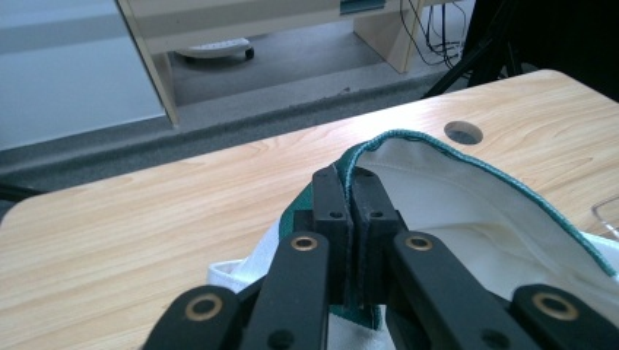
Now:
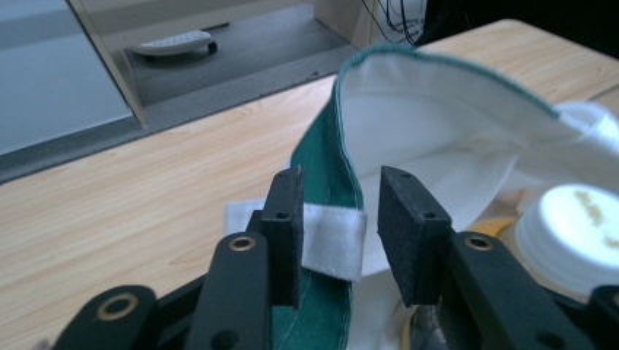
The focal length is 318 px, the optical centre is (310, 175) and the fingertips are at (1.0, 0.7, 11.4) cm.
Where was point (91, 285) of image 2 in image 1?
[87, 318]
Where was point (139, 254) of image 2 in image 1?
[136, 292]
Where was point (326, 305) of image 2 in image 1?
out of view
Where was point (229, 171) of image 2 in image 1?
[235, 212]
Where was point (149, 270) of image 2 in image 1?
[143, 311]
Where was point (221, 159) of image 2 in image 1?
[229, 198]
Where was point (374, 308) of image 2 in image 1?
out of view
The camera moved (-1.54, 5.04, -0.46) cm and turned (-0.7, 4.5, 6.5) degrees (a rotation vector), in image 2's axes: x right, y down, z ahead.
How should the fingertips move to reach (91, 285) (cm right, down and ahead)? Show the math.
Same point in image 1: (87, 318)
Lens distortion: small
With the camera's turn undone = (87, 318) rotated by (0.7, -4.5, -6.5) degrees = (68, 349)
Disparity in y = 349 - 285 = 64 px
Pixels from centre = 349 - 175 = 174 px
Depth = (focal length · move down - pixels from centre · move ahead) / disparity = (318 · 5.04 - 174 · (-0.46)) / 64 = (1602.72 - (-80.04)) / 64 = 1682.76 / 64 = 26.3 cm
Right of the camera ≈ -18.4 cm
Down from the camera ≈ 9.2 cm
From the fingertips = (right, down, depth) - fingertips = (-18.4, 9.2, 26.3) - (1.0, 0.7, 11.4) = (-19.4, 8.5, 14.9) cm
Would closing now pinch that exact spot? no
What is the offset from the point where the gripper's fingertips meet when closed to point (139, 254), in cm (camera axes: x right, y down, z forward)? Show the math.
Same point in image 1: (136, 292)
Lens distortion: small
With the camera's turn undone = (136, 292) rotated by (0.7, -4.5, -6.5) degrees = (118, 314)
Disparity in y = 314 - 254 = 60 px
Pixels from centre = 314 - 175 = 139 px
Depth = (focal length · move down - pixels from centre · move ahead) / disparity = (318 · 5.04 - 139 · (-0.46)) / 60 = (1602.72 - (-63.94)) / 60 = 1666.66 / 60 = 27.8 cm
Right of the camera ≈ -15.1 cm
Down from the camera ≈ 7.0 cm
From the fingertips = (right, down, depth) - fingertips = (-15.1, 7.0, 27.8) - (1.0, 0.7, 11.4) = (-16.1, 6.3, 16.4) cm
Would closing now pinch that exact spot? no
